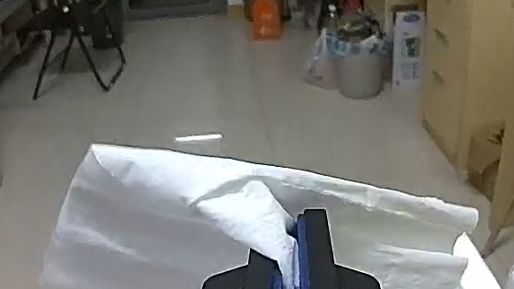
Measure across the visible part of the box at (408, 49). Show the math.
Actual span ≈ 36.8 cm
Edges: (408, 9), (408, 86)
Apparent span = 86 - 9 = 77 px
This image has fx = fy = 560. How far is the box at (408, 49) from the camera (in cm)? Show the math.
Distance from the camera = focal length · actual span / apparent span = 560 · 36.8 / 77 = 267.6 cm
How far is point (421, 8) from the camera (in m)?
2.518
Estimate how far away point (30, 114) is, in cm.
247.9
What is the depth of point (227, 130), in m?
2.310
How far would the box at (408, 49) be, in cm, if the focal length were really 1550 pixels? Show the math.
Distance from the camera = focal length · actual span / apparent span = 1550 · 36.8 / 77 = 740.8 cm
